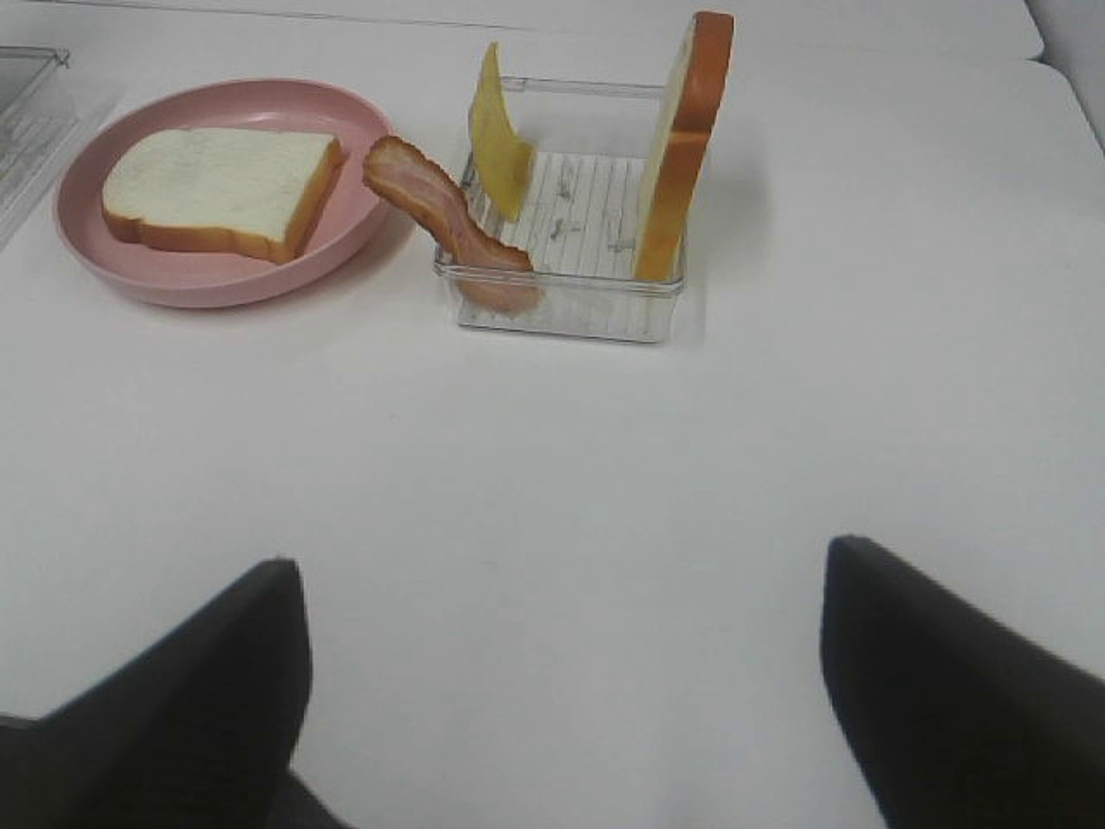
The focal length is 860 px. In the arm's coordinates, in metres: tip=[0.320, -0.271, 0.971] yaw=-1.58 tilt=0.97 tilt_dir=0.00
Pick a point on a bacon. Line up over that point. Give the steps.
Bacon: pixel (401, 173)
Going straight down, the gripper lands: below the image
Gap right in the image ≈ -0.074 m
Gap up in the image ≈ 0.302 m
Image right, in the arm's axes = (cos(yaw), sin(yaw)) = (cos(-1.58), sin(-1.58)) = (-0.009, -1.000)
Image up, in the arm's axes = (-sin(yaw), cos(yaw)) = (1.000, -0.009)
Move = gap right * image right + gap up * image up = -0.074 * (-0.009, -1.000) + 0.302 * (1.000, -0.009) = (0.303, 0.071) m
Goal = tip + move = (0.320, -0.271) + (0.303, 0.071) = (0.623, -0.200) m
Distance to move = sqrt(0.303^2 + 0.071^2) = 0.311 m
Lined up to begin with (within 0.02 m)? 0.311 >= 0.02, so no
